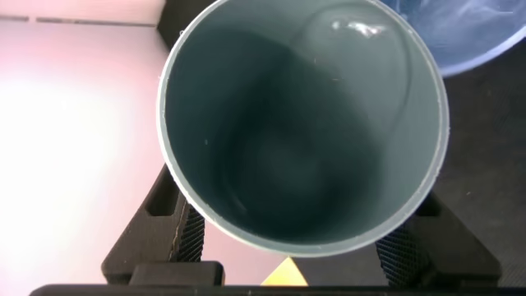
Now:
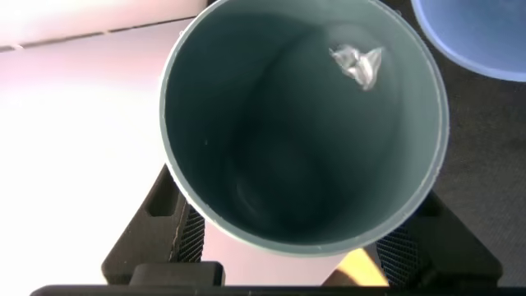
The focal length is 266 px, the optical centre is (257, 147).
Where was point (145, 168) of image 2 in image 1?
[70, 167]
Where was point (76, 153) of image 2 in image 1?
out of view
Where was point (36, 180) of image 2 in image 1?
out of view
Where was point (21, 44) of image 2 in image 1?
out of view
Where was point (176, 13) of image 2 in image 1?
[128, 17]
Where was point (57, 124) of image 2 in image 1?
out of view
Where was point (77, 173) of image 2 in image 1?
out of view
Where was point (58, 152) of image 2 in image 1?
out of view
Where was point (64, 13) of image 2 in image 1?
out of view
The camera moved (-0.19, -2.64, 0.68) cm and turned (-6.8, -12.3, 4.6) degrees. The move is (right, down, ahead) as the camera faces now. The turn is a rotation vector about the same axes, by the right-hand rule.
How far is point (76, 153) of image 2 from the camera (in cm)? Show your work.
In image 1: out of view, so can't triangulate
Estimated depth ~ 29.5 cm
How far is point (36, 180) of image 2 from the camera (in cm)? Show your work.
In image 1: out of view, so can't triangulate
Estimated depth ~ 27.8 cm
